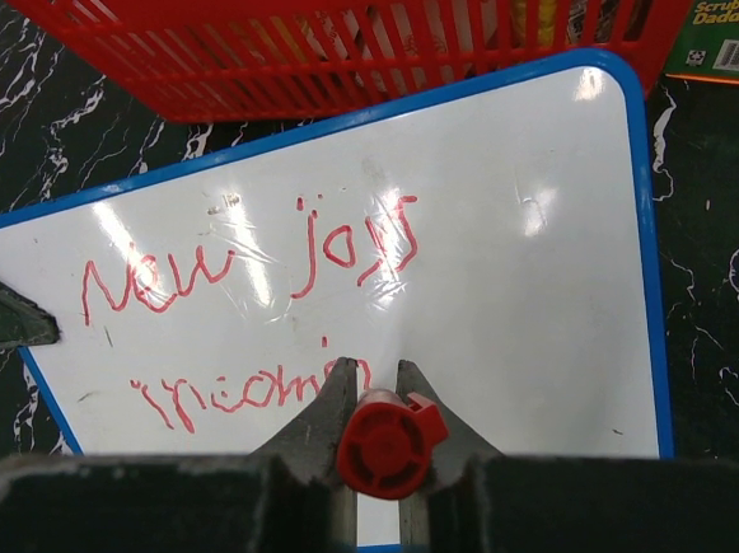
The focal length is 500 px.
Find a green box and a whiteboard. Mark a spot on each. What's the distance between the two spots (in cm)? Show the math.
Green box: pixel (737, 38), depth ≈ 28.2 cm
Whiteboard: pixel (461, 229), depth ≈ 19.6 cm
Gap across the image ≈ 21.1 cm
Depth gap = 28.2 - 19.6 = 8.6 cm
Total distance = √(gap across the image² + depth gap²) = √(21.1² + 8.6²) = 22.8 cm
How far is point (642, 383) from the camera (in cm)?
20.3
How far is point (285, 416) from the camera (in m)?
0.240
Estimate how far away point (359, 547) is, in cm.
26.1
